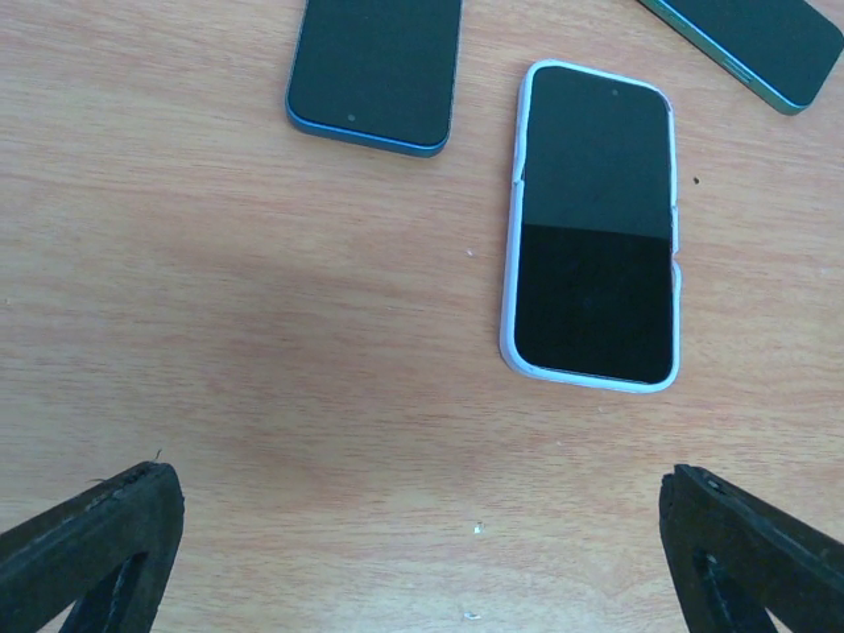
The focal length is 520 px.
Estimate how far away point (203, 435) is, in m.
0.185
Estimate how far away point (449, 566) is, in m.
0.188
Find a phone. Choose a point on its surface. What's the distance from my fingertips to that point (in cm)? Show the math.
Where the fingertips would meet: pixel (421, 495), depth ≈ 9.5 cm
Phone: pixel (373, 71), depth ≈ 22.7 cm
Ahead = object depth - fingertip depth = 22.7 - 9.5 = 13.2 cm
Right of the fingertips ≈ -2.0 cm
Down from the fingertips ≈ -14.0 cm
Total distance = √(ahead² + right² + down²) = √(13.2² + (-2.0)² + (-14.0)²) = 19.3 cm
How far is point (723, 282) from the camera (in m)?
0.243
